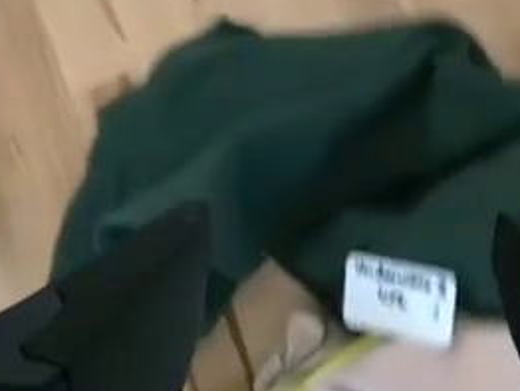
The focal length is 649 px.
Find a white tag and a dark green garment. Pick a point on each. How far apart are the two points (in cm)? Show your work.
White tag: pixel (400, 290), depth ≈ 28.5 cm
Dark green garment: pixel (396, 157), depth ≈ 33.8 cm
Difference in the image plane ≈ 5.7 cm
Depth difference = 33.8 − 28.5 = 5.3 cm
Straight-line distance = √(difference in the image plane² + depth difference²) = √(5.7² + 5.3²) = 7.8 cm
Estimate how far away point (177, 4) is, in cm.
40.2
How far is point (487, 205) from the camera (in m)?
0.27
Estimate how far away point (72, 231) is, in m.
0.35
